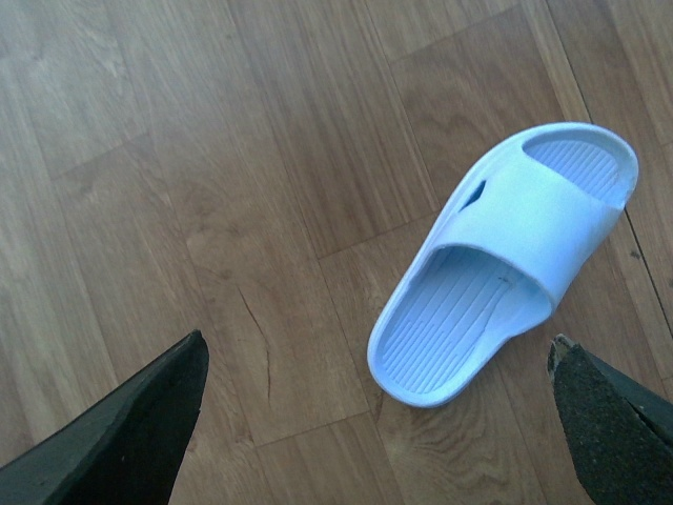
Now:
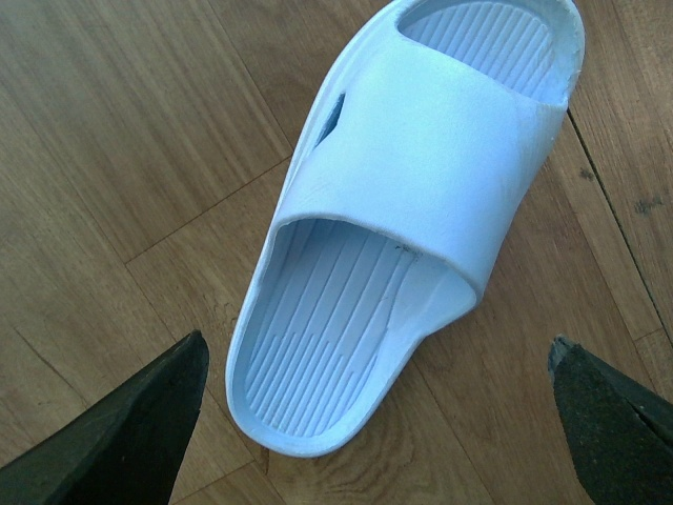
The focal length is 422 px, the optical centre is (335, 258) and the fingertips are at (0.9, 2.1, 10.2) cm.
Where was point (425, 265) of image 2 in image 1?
[516, 292]
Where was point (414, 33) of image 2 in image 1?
[531, 152]
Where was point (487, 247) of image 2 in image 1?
[562, 280]
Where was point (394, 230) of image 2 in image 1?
[510, 259]
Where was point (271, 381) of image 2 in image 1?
[401, 350]
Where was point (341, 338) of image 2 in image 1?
[452, 330]
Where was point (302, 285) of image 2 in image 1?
[433, 291]
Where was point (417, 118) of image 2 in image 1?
[530, 201]
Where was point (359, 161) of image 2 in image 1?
[492, 219]
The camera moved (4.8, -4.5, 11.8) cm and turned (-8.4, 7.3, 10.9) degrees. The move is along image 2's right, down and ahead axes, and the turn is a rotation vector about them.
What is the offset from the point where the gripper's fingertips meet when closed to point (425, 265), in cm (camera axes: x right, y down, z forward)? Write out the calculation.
In image 1: (516, 292)
Lens distortion: small
Without the rotation = (516, 292) rotated by (8.4, -7.3, -10.9) degrees = (453, 202)
Shift in y = 202 - 265 = -63 px
Pixels from centre = 202 - 258 = -56 px
Depth = (focal length * move down - pixels from centre * move ahead) / shift = (422 * (-4.5) - (-56) * 11.8) / (-63) = (-1899 - (-660.8)) / (-63) = -1238.2 / (-63) = 19.7 cm
Right of the camera = (x - centre x) * depth / focal length = (425 - 335) * 19.7 / 422 = 4.2 cm
Down from the camera = (y - centre y) * depth / focal length = (265 - 258) * 19.7 / 422 = 0.3 cm
From the fingertips = (right, down, depth) - fingertips = (4.2, 0.3, 19.7) - (0.9, 2.1, 10.2) = (3.3, -1.8, 9.5) cm
Between the fingers? no
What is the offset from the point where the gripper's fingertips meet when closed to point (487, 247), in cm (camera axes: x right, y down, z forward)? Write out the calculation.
In image 1: (562, 280)
Lens distortion: small
Without the rotation = (562, 280) rotated by (8.4, -7.3, -10.9) degrees = (493, 182)
Shift in y = 182 - 247 = -65 px
Pixels from centre = 182 - 258 = -76 px
Depth = (focal length * move down - pixels from centre * move ahead) / shift = (422 * (-4.5) - (-76) * 11.8) / (-65) = (-1899 - (-896.8)) / (-65) = -1002.2 / (-65) = 15.4 cm
Right of the camera = (x - centre x) * depth / focal length = (487 - 335) * 15.4 / 422 = 5.5 cm
Down from the camera = (y - centre y) * depth / focal length = (247 - 258) * 15.4 / 422 = -0.4 cm
From the fingertips = (right, down, depth) - fingertips = (5.5, -0.4, 15.4) - (0.9, 2.1, 10.2) = (4.6, -2.5, 5.2) cm
Between the fingers? no
